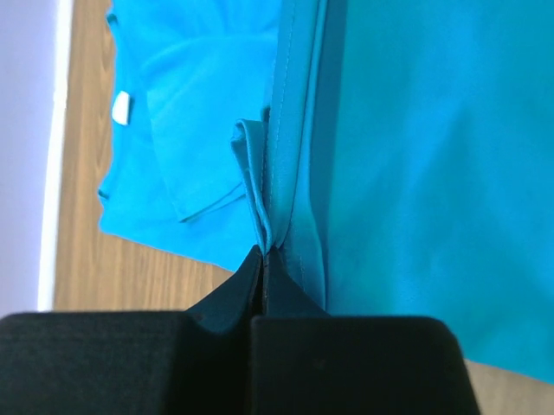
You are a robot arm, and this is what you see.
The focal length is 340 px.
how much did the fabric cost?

can't tell from the photo

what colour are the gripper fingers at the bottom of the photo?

the gripper fingers are black.

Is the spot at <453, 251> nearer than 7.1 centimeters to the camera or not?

No.

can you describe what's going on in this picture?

a black gripper is pinching the edge of some blue fabric above a wooden surface, with more blue fabric lying next to it.

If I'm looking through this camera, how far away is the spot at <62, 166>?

About 36.1 centimeters.

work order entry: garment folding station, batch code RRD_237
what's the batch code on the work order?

RRD_237

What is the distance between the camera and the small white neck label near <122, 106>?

About 29.7 centimeters.

